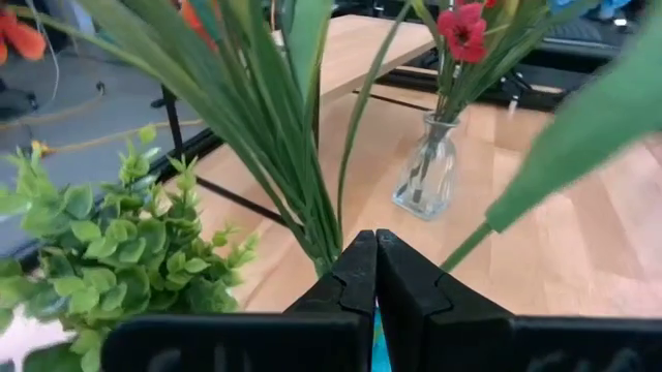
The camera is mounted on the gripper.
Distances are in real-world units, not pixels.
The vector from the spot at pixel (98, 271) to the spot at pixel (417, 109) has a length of 0.614 meters.
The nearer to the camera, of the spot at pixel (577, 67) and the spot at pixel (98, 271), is the spot at pixel (98, 271).
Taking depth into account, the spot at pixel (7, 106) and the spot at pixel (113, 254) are 3.594 meters apart.
